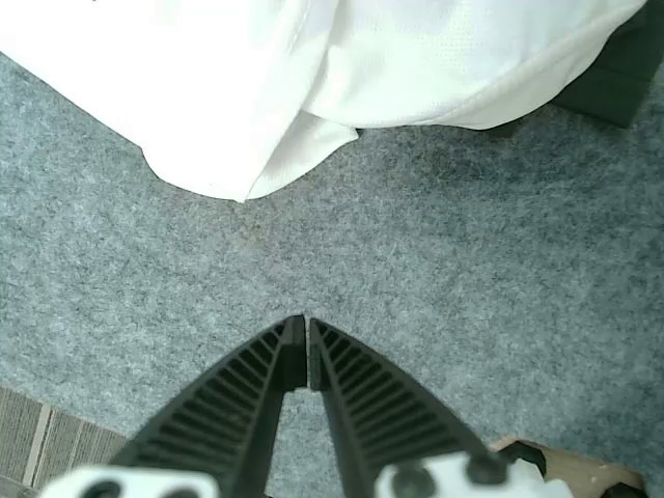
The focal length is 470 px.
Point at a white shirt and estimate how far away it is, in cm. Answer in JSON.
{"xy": [310, 83], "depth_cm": 14.3}
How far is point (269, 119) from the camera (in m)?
0.146
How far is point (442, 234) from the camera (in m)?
0.205
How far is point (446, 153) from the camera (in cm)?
19.6
